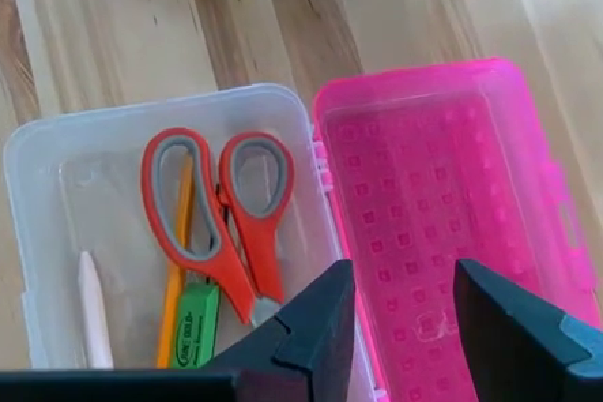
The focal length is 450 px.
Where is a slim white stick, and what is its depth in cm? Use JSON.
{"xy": [98, 350], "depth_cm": 21.0}
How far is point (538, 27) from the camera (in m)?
0.327
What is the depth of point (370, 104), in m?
0.269
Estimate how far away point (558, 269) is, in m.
0.270
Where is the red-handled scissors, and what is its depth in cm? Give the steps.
Pixel: (217, 263)
Edges: (148, 220), (276, 229)
Apparent size = √((276 - 148)² + (229 - 220)²) = 128 px
Actual size ≈ 6.1 cm
Distance from the camera = focal length · actual size / apparent size = 450 · 6.1 / 128 = 21.4 cm
